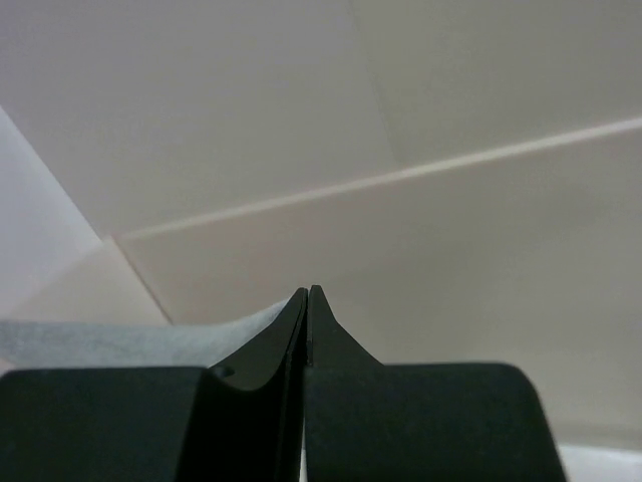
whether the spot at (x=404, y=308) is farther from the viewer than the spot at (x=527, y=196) Yes.
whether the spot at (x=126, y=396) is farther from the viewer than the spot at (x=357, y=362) No.
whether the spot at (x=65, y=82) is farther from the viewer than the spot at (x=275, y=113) Yes.
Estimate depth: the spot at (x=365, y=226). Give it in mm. Roughly 589 millimeters.
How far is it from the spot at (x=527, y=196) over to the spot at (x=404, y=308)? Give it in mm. Roughly 263 millimeters.
